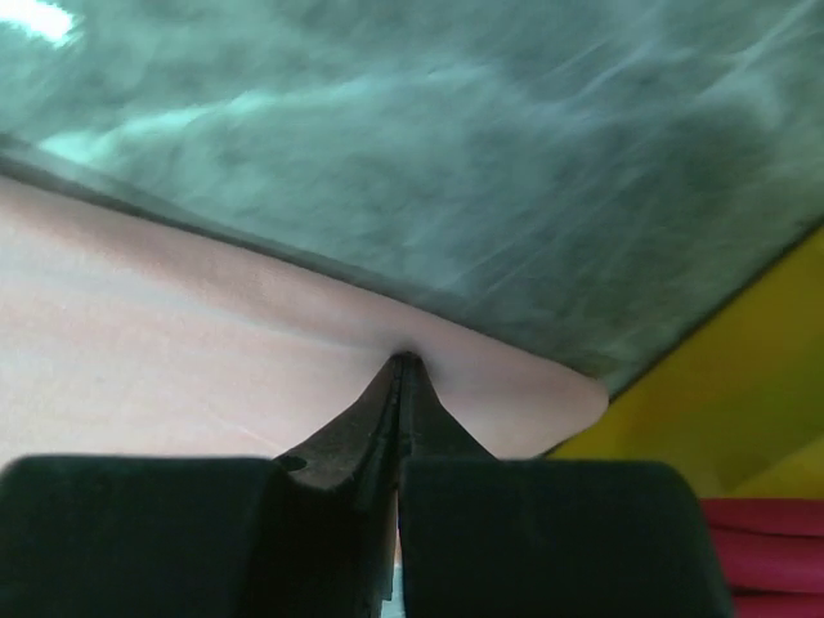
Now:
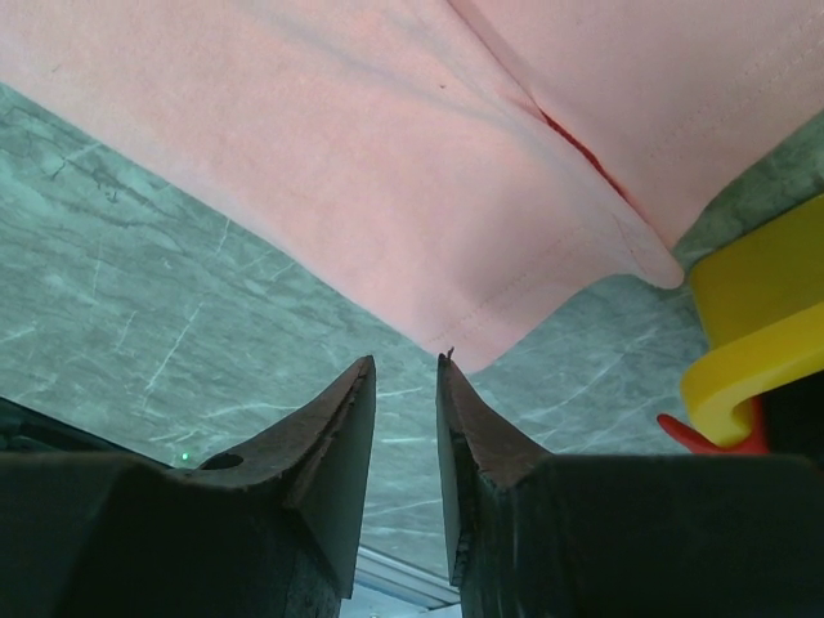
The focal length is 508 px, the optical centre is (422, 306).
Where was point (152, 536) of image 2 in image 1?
on the gripper
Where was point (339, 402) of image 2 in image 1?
on the gripper
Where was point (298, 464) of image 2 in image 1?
on the gripper
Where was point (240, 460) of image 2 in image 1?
on the gripper
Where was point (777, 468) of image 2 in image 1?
on the gripper
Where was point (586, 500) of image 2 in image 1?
on the gripper
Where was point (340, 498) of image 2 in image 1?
on the gripper
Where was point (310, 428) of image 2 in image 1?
on the gripper
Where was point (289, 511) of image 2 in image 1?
on the gripper
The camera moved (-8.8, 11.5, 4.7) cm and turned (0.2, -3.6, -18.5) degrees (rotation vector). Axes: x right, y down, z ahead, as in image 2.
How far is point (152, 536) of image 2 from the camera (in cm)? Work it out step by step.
Same point in image 1: it moves with the camera, so can't triangulate
Depth by eye ≈ 3.8 cm
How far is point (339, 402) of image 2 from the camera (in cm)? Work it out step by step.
Same point in image 1: it moves with the camera, so can't triangulate
Depth by eye ≈ 10.7 cm
